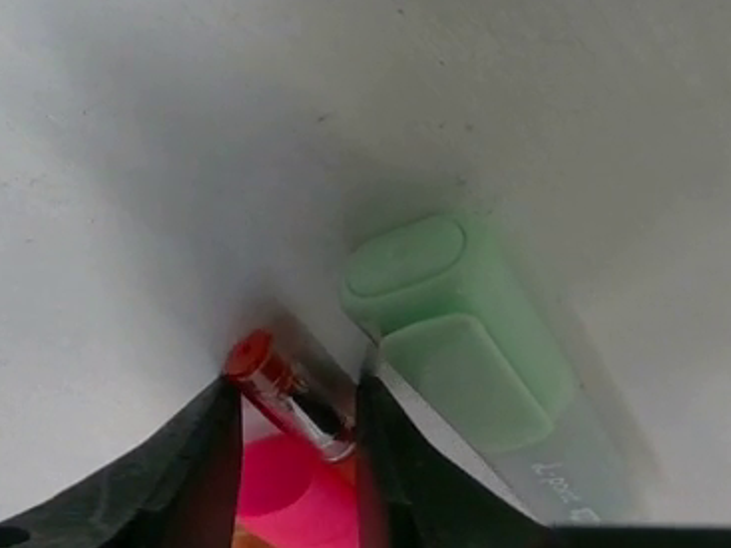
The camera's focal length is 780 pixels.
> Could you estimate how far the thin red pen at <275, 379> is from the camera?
About 5.2 inches from the camera.
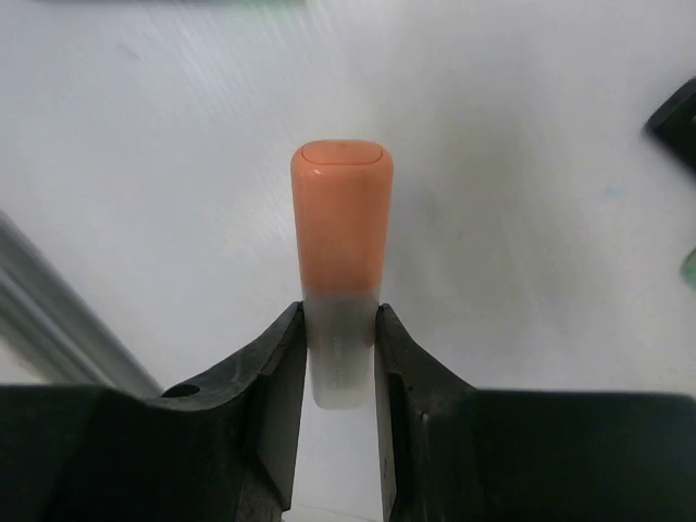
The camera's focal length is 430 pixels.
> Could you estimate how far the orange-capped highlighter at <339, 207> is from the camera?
About 4.1 inches from the camera.
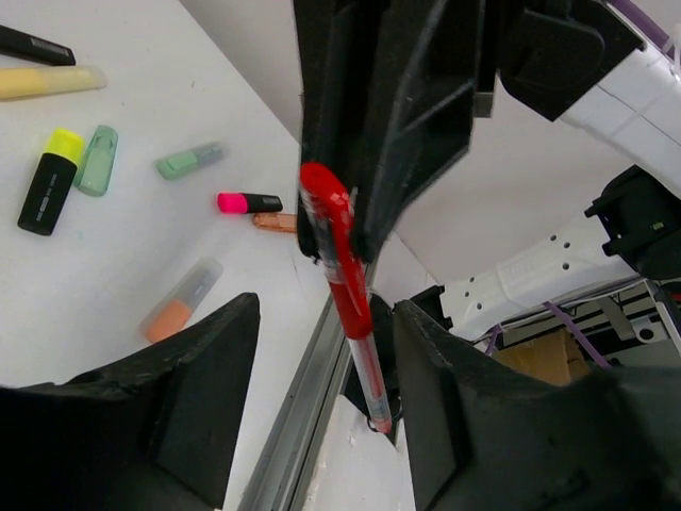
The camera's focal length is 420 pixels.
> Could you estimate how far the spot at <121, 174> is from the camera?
About 16.5 inches from the camera.
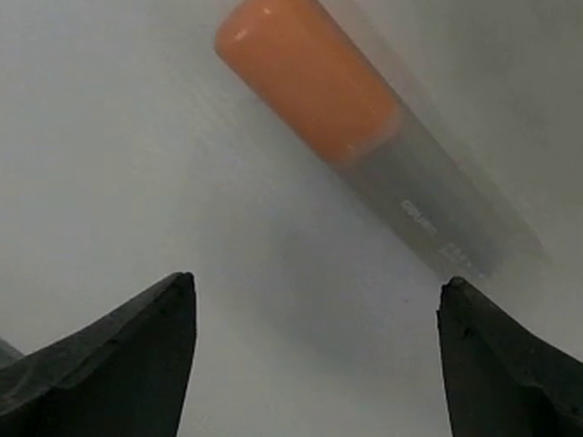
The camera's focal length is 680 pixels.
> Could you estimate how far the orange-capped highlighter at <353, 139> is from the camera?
About 6.4 inches from the camera.
